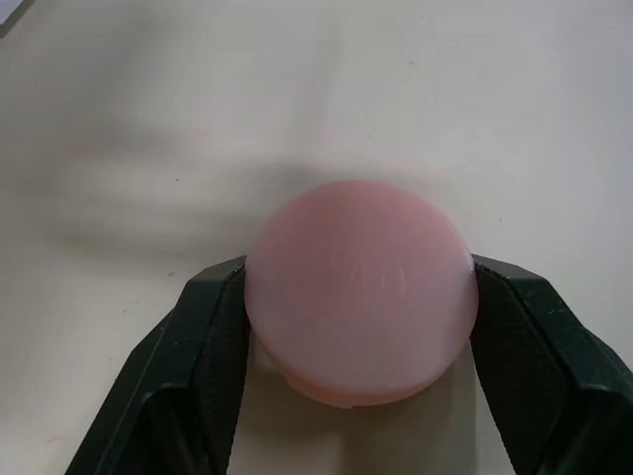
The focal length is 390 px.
[request] Measure the width of the makeup sponge from the image. [mm] Answer in a sentence.
[reply] The real-world width of the makeup sponge is close to 48 millimeters.
